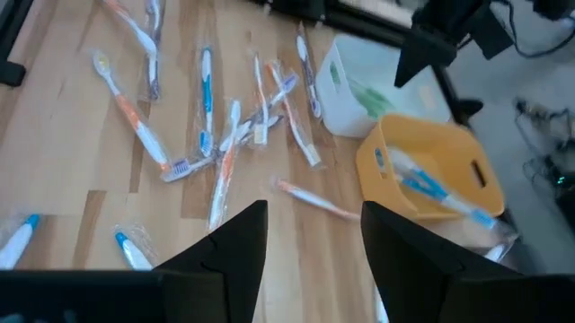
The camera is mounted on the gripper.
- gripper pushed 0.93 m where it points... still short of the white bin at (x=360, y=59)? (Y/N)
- N
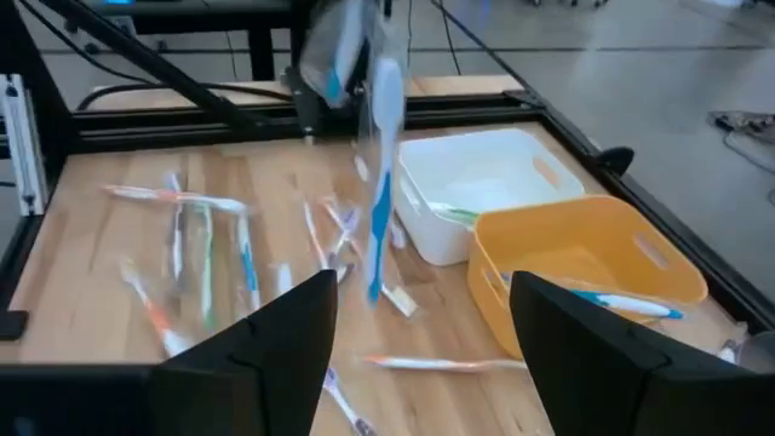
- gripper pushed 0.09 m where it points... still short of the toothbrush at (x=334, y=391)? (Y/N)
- Y
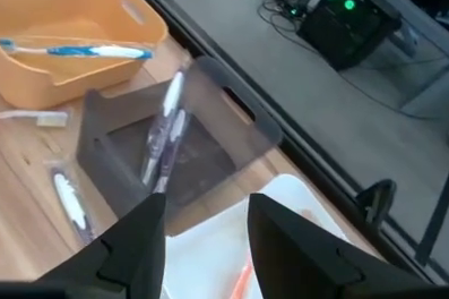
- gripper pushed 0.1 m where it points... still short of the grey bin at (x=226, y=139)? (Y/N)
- Y
